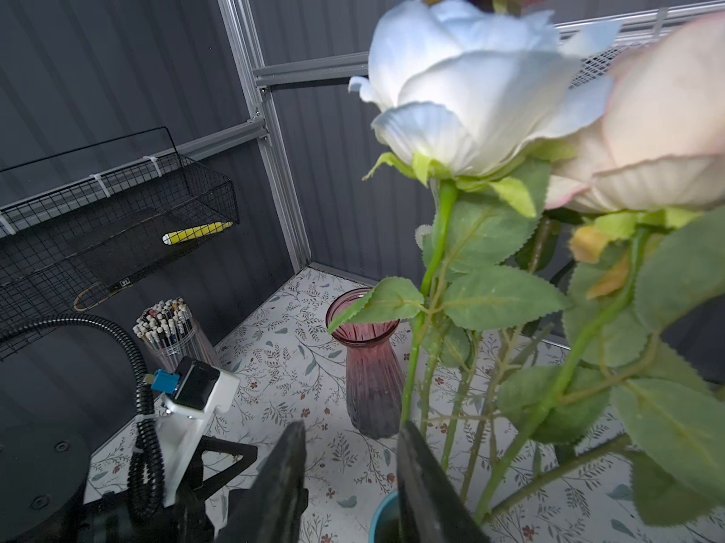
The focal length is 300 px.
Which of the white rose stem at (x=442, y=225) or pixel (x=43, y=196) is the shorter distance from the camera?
white rose stem at (x=442, y=225)
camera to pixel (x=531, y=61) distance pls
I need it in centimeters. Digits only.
9.3
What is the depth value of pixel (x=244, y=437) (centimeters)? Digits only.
51.8
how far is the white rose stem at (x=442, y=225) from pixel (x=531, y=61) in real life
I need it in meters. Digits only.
0.071
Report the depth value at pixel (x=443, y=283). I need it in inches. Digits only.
6.5
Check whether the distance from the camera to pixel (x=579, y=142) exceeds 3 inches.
yes
